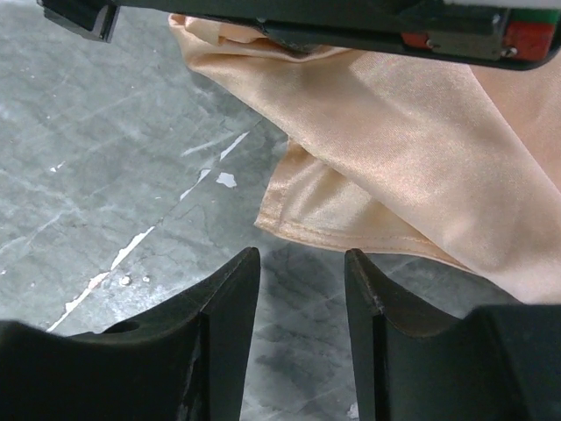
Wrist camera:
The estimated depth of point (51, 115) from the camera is 18 cm.
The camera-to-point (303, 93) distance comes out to 16 cm.
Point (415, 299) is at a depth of 9 cm.
